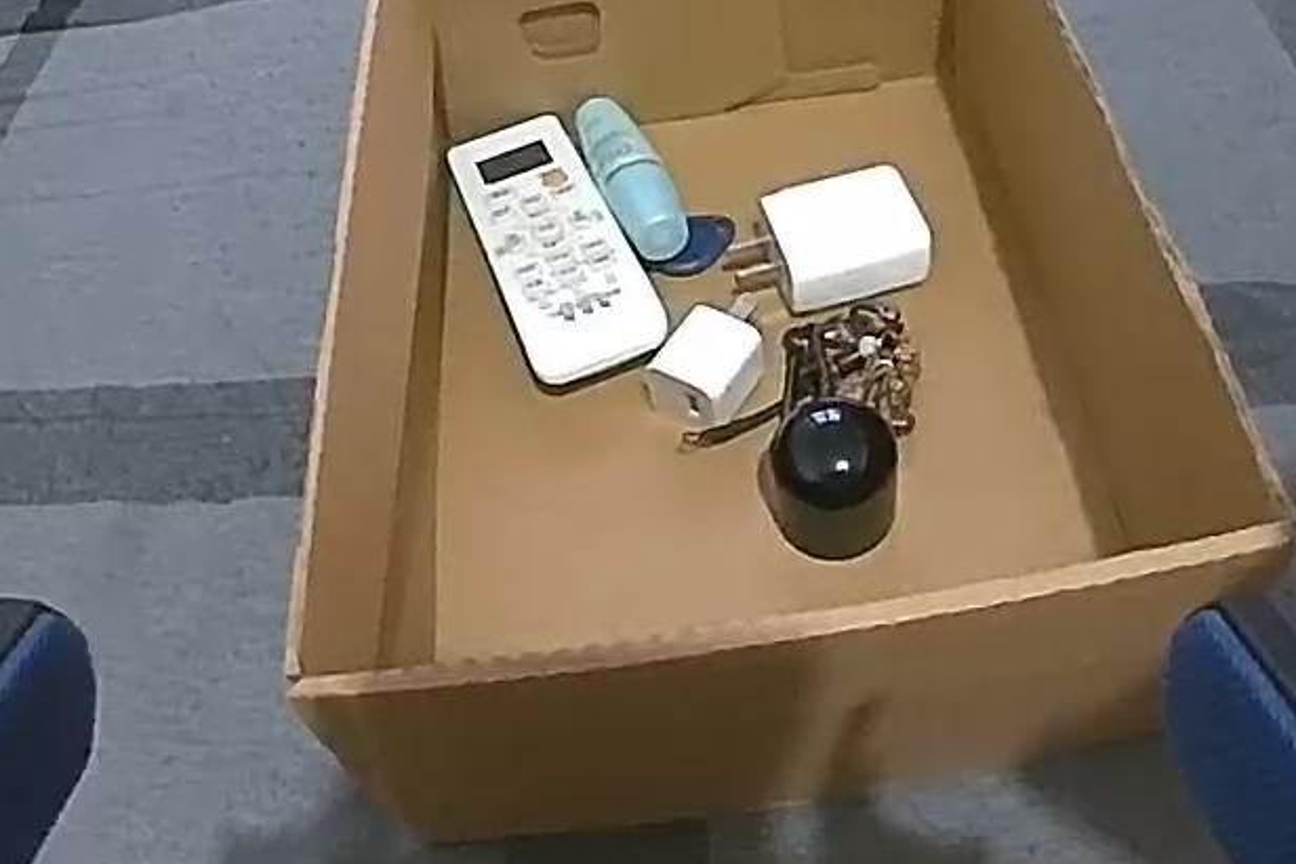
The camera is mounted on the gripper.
If the robot picked up the remote, it would carry it to the black puck by moving it to the right in the frame.
The teal tube, compared to the black puck, appears on the left side in the image.
Looking at the image, the teal tube is positioned relative to the black puck in this vertical direction: up.
Toward the remote, the black puck must move in the image in this vertical direction: up.
